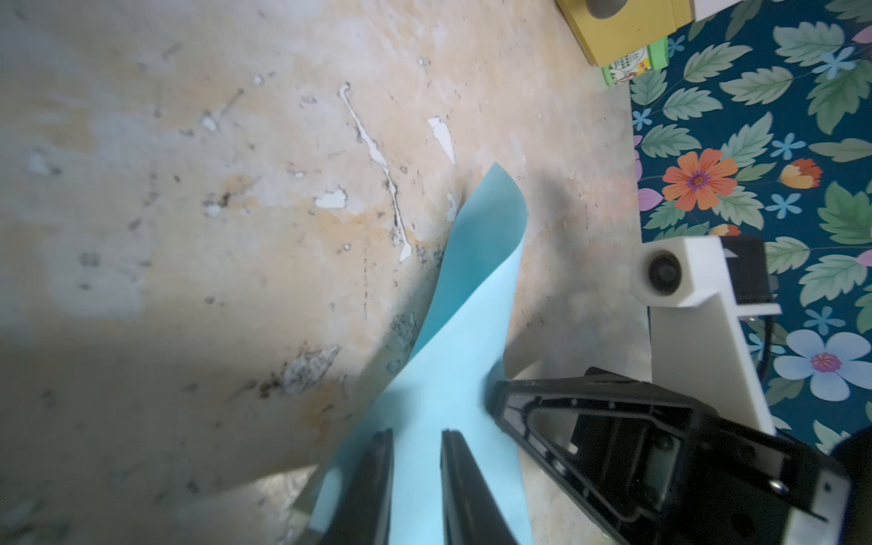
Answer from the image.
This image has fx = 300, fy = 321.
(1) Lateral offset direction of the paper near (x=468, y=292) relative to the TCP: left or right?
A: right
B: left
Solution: A: right
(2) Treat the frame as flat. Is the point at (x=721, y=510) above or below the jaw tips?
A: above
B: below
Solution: B: below
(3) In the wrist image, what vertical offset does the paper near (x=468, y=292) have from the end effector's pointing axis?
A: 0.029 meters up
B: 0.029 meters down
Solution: A: 0.029 meters up
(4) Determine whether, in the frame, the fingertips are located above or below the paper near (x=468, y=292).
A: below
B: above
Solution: A: below
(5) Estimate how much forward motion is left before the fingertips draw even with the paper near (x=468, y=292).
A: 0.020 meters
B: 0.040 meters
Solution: B: 0.040 meters
